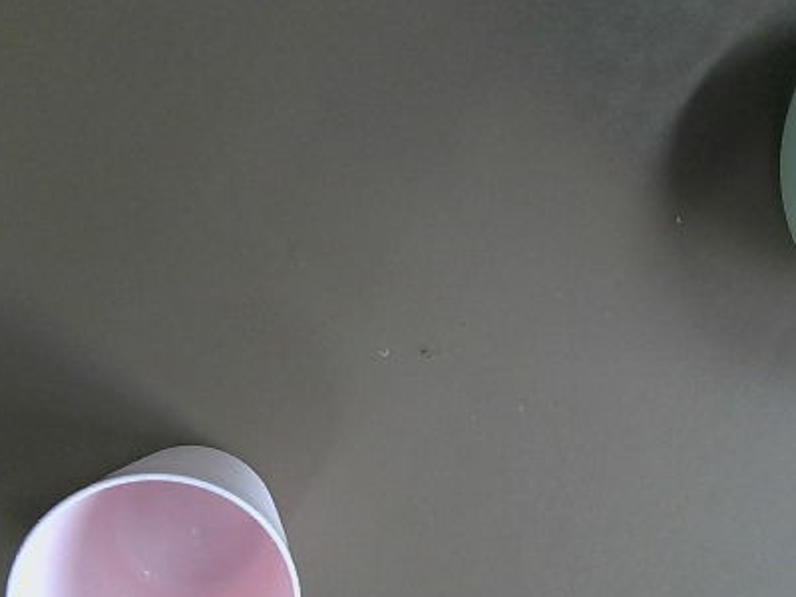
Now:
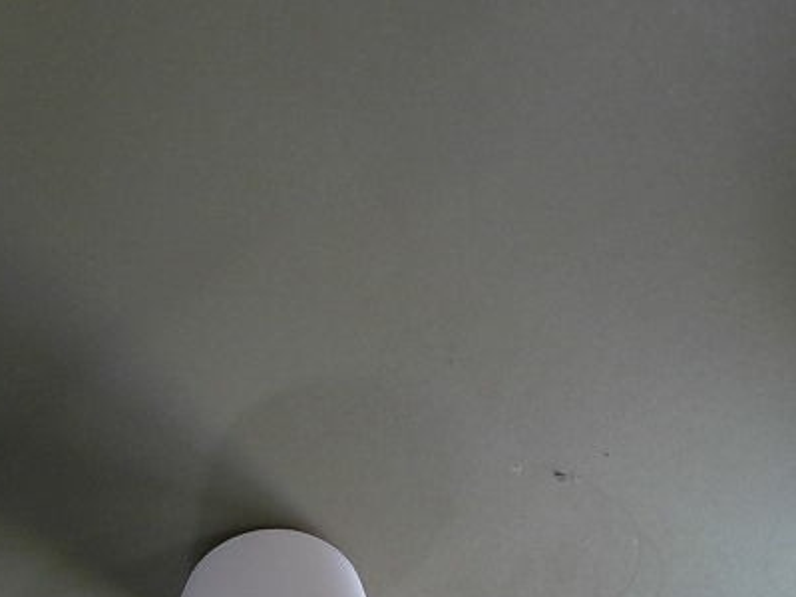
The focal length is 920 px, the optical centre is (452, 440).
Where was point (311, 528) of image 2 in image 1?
[215, 444]
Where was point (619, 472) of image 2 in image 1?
[481, 338]
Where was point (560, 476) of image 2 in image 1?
[426, 353]
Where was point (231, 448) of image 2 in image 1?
[121, 377]
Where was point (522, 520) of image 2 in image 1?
[404, 403]
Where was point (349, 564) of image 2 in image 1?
[250, 470]
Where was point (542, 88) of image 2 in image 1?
[301, 5]
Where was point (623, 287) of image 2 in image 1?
[426, 160]
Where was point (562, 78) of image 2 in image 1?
out of view
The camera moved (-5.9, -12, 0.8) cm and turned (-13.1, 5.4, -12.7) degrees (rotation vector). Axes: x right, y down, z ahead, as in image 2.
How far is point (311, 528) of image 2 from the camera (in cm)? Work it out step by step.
Match in image 1: (215, 444)
Lens distortion: small
Without the rotation = (215, 444) rotated by (13.1, -5.4, 12.7) degrees = (140, 162)
Shift in y = 162 − 528 = -366 px
Pixels from centre = 162 − 440 = -278 px
Depth = (focal length × move down − pixels from centre × move ahead) / shift = (920 × (-12) − (-278) × 0.8) / (-366) = (-11040 − (-222.4)) / (-366) = -10817.6 / (-366) = 29.6 cm
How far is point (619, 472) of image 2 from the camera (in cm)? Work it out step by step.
Match in image 1: (481, 338)
Lens distortion: small
Without the rotation = (481, 338) rotated by (13.1, -5.4, 12.7) degrees = (441, 117)
Shift in y = 117 − 472 = -355 px
Pixels from centre = 117 − 440 = -323 px
Depth = (focal length × move down − pixels from centre × move ahead) / shift = (920 × (-12) − (-323) × 0.8) / (-355) = (-11040 − (-258.4)) / (-355) = -10781.6 / (-355) = 30.4 cm
